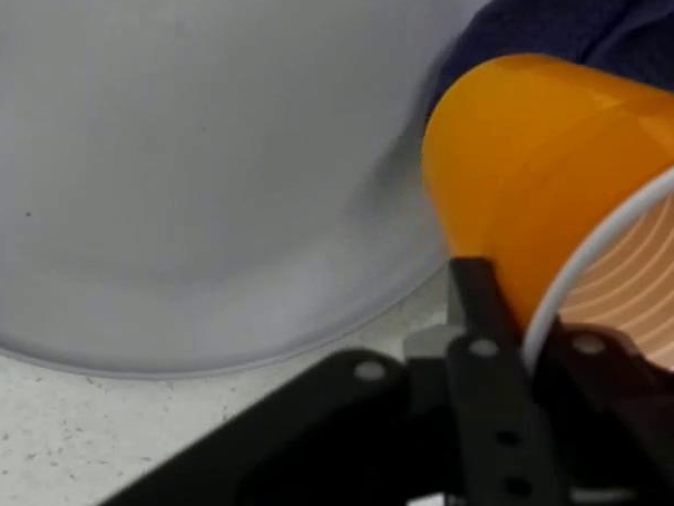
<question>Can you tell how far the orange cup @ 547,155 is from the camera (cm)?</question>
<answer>16.2 centimetres</answer>
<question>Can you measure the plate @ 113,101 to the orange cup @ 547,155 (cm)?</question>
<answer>16.0 centimetres</answer>
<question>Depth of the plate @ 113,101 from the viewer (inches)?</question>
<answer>10.5 inches</answer>
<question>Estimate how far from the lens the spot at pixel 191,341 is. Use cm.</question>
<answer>30.7 centimetres</answer>
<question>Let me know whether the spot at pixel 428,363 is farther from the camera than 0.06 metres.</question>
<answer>yes</answer>
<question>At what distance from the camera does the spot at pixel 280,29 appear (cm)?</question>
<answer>26.3 centimetres</answer>
